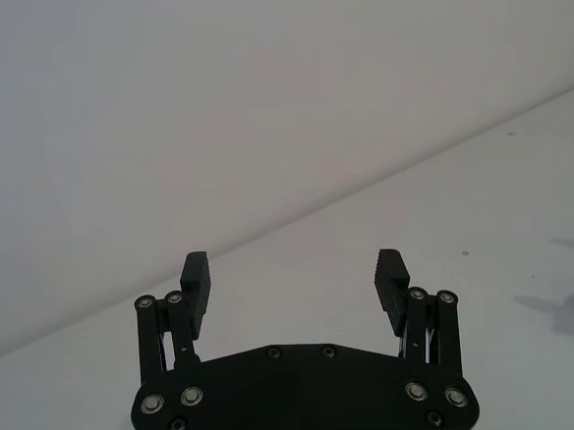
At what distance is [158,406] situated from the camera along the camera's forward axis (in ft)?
0.306

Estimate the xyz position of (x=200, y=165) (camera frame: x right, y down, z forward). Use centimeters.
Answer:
(-8.2, -4.7, 36.6)

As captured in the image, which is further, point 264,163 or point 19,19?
point 264,163

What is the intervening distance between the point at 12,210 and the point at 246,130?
0.688 feet

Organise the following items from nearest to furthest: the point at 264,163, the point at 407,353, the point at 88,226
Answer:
the point at 407,353
the point at 88,226
the point at 264,163

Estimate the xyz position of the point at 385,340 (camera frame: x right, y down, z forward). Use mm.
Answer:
(71, 90, 276)

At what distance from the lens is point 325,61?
1.314ft

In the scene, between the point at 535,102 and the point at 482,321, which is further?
the point at 535,102

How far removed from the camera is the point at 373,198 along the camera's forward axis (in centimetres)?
44.8

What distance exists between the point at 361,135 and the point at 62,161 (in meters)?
0.318

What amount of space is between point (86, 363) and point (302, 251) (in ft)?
0.669

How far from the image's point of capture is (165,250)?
1.241ft

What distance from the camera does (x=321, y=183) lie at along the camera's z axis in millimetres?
460

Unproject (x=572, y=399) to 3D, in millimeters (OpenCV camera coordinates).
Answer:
(166, 107, 225)

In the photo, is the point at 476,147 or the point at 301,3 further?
the point at 476,147

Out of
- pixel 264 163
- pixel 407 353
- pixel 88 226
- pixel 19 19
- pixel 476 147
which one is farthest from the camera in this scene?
pixel 476 147

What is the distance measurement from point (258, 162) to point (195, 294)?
26.7cm

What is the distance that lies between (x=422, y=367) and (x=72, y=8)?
12.27 inches

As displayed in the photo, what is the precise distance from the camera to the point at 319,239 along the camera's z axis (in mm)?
390

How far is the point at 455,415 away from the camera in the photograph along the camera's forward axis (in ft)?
0.301

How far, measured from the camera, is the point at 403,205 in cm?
42.9

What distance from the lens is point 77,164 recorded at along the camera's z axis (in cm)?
30.6

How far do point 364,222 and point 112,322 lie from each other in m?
0.258
